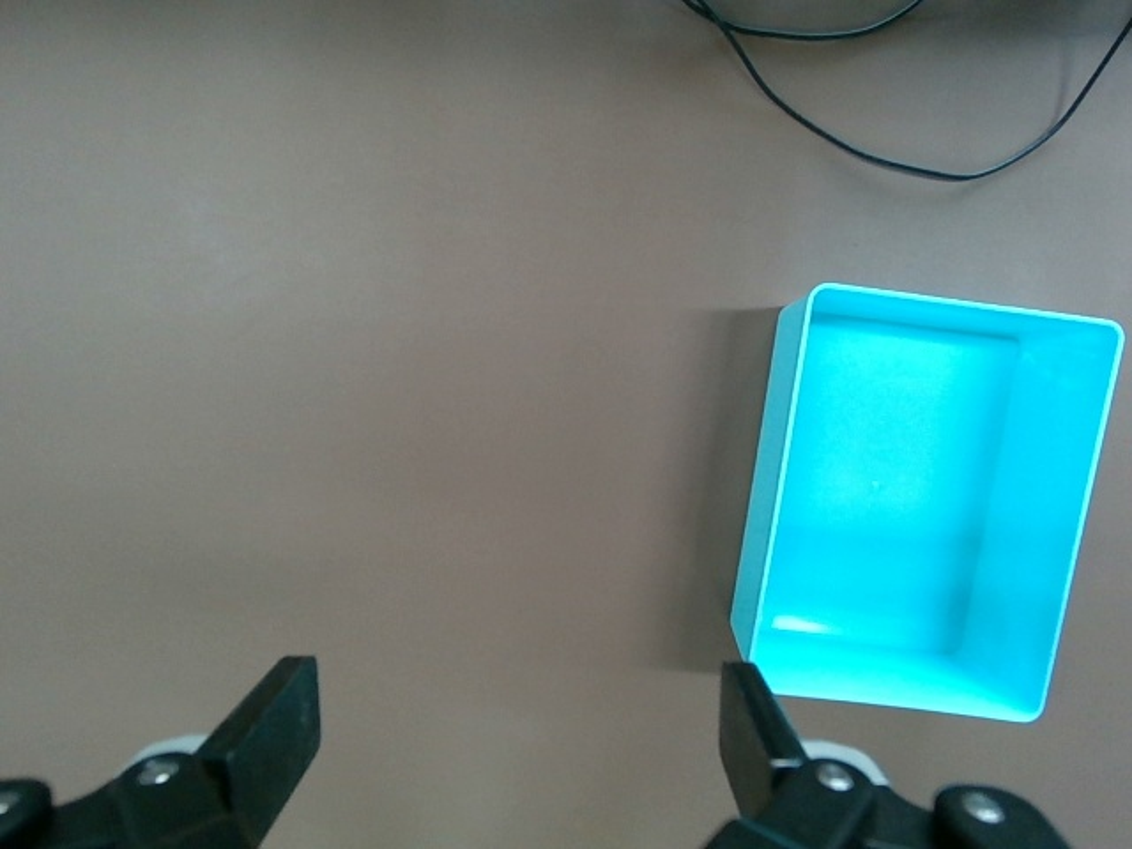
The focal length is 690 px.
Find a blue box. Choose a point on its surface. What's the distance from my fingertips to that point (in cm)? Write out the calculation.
Where the fingertips would meet: at (525, 676), depth: about 16.4 cm
Blue box: at (933, 425), depth: about 61.3 cm
Forward = object depth - fingertip depth = 61.3 - 16.4 = 44.9 cm
Right of the fingertips: about 33.8 cm
Down from the fingertips: about -6.1 cm
Straight-line distance = sqrt(forward^2 + right^2 + down^2) = sqrt(44.9^2 + 33.8^2 + (-6.1)^2) = 56.5 cm
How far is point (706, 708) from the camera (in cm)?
64.4
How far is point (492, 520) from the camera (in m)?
0.62
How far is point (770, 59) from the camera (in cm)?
57.9
